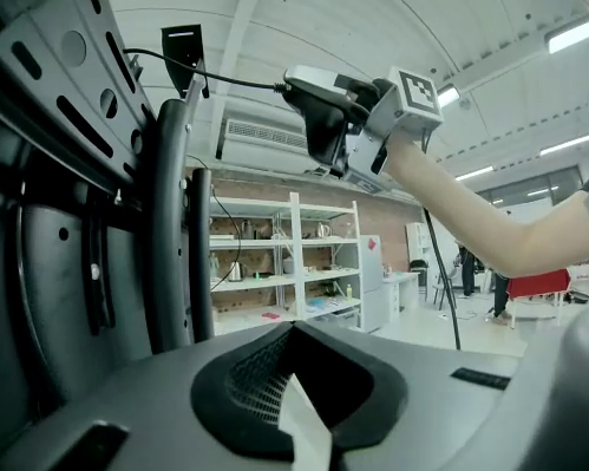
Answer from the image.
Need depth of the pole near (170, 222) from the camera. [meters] 0.184m
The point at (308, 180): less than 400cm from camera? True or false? true
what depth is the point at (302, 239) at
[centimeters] 216.7cm
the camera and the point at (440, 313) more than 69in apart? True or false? true
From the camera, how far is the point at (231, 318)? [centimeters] 185.5cm
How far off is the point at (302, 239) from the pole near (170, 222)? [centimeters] 199.9cm
